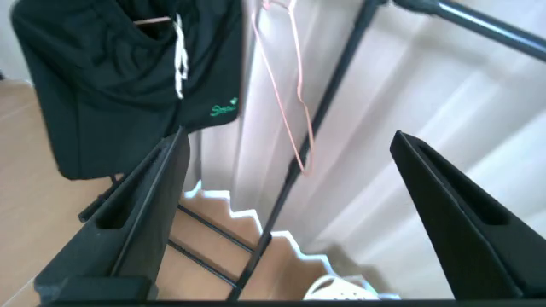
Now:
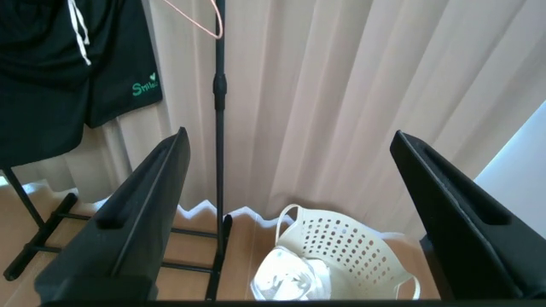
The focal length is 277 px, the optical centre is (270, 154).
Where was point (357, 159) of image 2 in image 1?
[420, 249]
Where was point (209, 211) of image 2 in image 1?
[253, 221]
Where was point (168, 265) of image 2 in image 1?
[201, 263]
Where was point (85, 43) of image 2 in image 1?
[183, 77]
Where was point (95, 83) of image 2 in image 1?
[182, 105]
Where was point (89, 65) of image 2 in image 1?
[180, 95]
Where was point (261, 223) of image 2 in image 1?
[297, 253]
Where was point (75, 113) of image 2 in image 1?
[157, 130]
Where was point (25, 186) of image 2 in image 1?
hidden
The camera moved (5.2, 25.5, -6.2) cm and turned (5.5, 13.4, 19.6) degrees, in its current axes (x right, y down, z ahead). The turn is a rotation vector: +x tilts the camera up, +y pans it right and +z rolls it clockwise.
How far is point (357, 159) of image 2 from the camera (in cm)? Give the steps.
Match in image 1: (420, 249)
Lens distortion: small
Without the rotation = (420, 249) rotated by (-5.5, -13.4, -19.6) degrees = (373, 226)
Shift in y = 226 - 159 = 67 px
Pixels from centre = 226 - 154 = 72 px
Depth = (focal length * move down - pixels from centre * move ahead) / shift = (277 * 25.5 - 72 * (-6.2)) / 67 = (7063.5 - (-446.4)) / 67 = 7509.9 / 67 = 112.1 cm
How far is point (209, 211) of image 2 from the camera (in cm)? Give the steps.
Match in image 1: (253, 221)
Lens distortion: small
Without the rotation = (253, 221) rotated by (-5.5, -13.4, -19.6) degrees = (216, 266)
Shift in y = 266 - 211 = 55 px
Pixels from centre = 266 - 154 = 112 px
Depth = (focal length * move down - pixels from centre * move ahead) / shift = (277 * 25.5 - 112 * (-6.2)) / 55 = (7063.5 - (-694.4)) / 55 = 7757.9 / 55 = 141.1 cm
